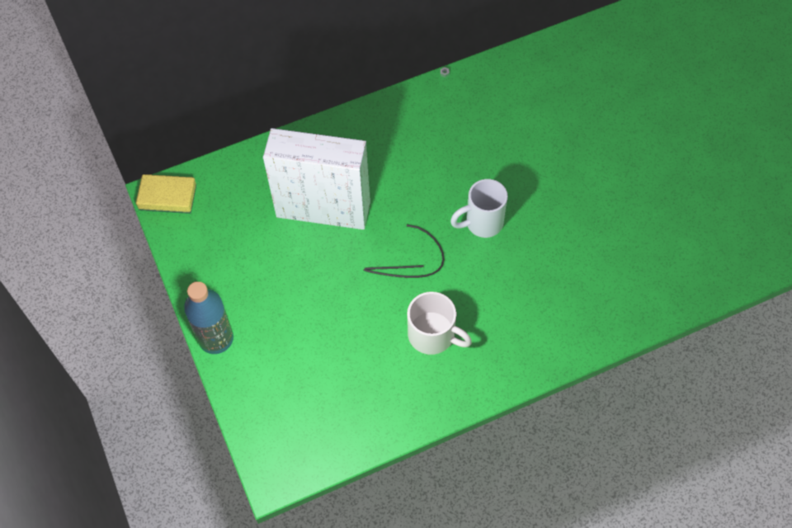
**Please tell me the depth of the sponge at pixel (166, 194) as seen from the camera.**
Around 2.02 m.

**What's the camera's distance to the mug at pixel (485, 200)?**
That's 2.01 m.

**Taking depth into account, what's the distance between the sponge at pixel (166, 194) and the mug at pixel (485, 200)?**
roughly 0.58 m

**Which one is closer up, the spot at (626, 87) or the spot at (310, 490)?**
The spot at (310, 490) sits closer.

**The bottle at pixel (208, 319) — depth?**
I'd say 1.78 m.

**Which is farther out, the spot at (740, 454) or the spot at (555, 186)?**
The spot at (740, 454).

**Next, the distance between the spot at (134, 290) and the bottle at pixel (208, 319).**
Just about 1.15 m.

